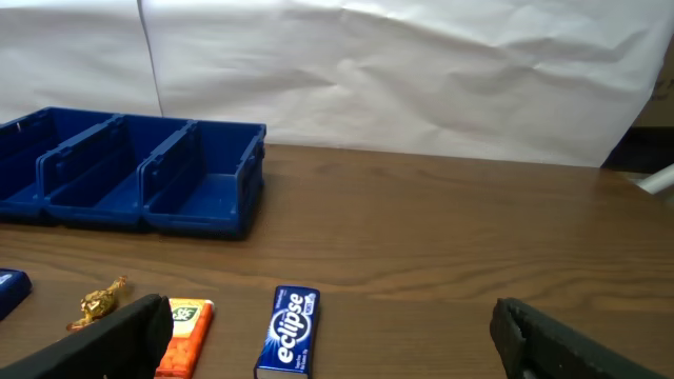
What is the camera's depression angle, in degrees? 29°
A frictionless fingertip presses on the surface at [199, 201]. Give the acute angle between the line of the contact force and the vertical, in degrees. 3°
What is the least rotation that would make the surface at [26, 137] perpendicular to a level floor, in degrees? 2°
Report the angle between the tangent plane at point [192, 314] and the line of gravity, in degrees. 89°
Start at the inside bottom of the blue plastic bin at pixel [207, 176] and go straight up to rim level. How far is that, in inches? 3.1 in
